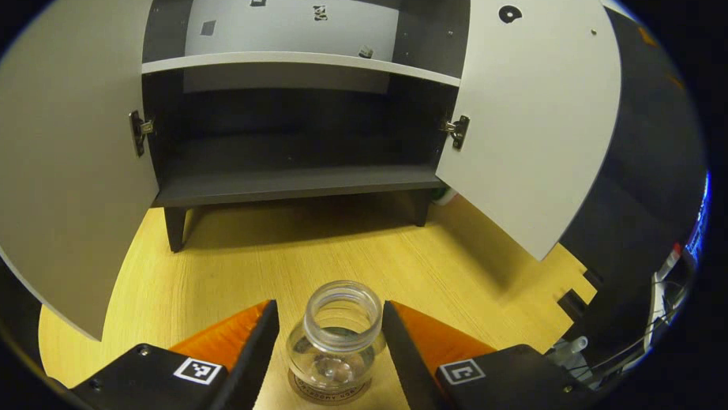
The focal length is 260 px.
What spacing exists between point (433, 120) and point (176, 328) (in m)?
0.528

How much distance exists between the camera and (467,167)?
0.339 metres

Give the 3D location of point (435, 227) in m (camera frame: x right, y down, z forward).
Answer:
(0.143, 0.050, 0.488)

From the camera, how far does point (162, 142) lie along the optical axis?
27.9 cm

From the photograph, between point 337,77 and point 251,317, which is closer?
point 251,317

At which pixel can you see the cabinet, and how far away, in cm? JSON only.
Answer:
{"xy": [301, 62], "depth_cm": 23.7}

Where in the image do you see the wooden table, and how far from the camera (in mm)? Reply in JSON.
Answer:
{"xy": [222, 268], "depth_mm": 326}

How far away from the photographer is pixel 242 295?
297mm

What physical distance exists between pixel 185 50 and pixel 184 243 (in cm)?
44.7

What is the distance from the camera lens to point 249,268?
0.338m

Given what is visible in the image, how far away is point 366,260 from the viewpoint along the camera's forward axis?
39.0 cm

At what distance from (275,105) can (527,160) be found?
48.4 centimetres

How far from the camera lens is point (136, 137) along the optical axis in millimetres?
177

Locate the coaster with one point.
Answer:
(332, 391)

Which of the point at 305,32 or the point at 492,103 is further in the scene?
the point at 305,32

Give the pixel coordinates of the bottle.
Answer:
(336, 343)

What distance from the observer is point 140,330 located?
194 mm

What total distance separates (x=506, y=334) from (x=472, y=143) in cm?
32.6

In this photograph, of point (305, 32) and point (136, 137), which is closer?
point (136, 137)

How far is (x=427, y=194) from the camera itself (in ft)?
1.431

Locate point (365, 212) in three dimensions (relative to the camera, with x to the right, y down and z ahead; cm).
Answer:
(0.4, 1.8, 49.3)
